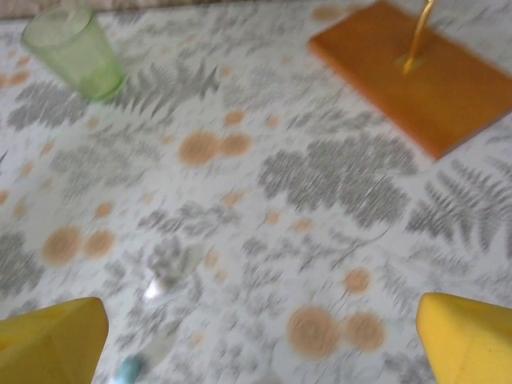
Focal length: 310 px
### fingertips to the green cup at (56, 27), forward component along the tool axis only?
34.5 cm

### Would lining up on the green cup at (56, 27) mean heading right? True or false?
false

